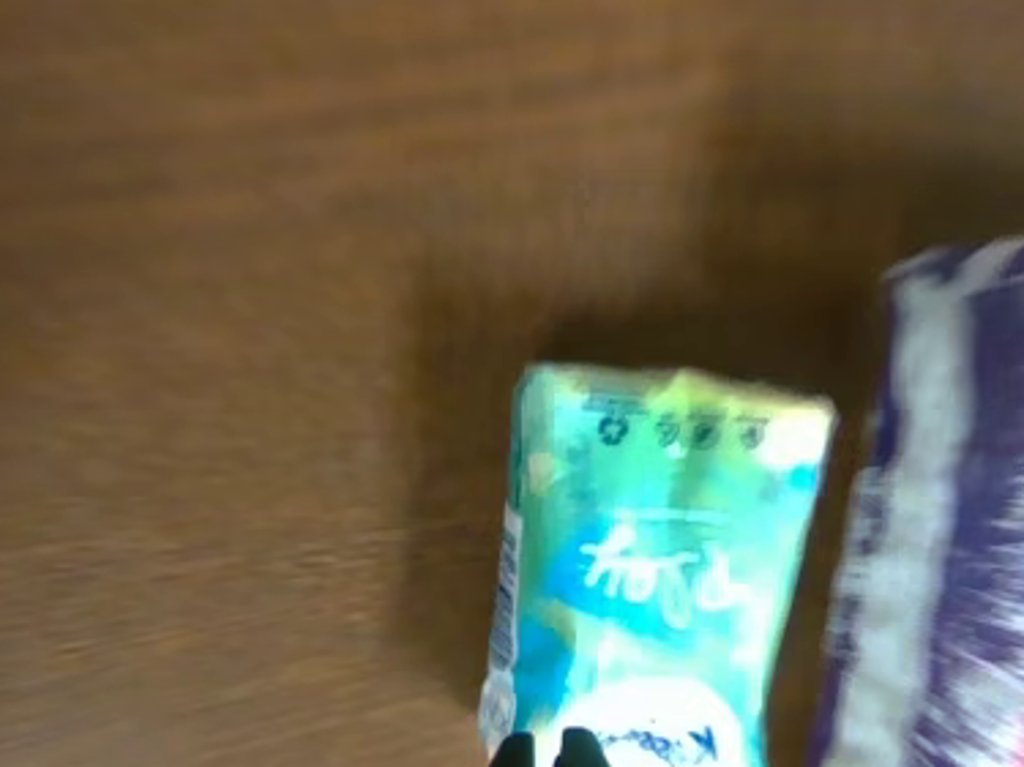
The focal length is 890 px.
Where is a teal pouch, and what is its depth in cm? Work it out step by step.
Pixel: (667, 459)
Opposite edges: (500, 560), (790, 592)
Span in the image = √((790 - 500)² + (592 - 560)²) = 292 px
Physical span ≈ 5.1 cm
Distance = focal length · physical span / span in the image = 890 · 5.1 / 292 = 15.5 cm
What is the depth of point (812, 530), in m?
0.19
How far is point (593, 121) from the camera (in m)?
0.17
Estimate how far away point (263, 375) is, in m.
0.17
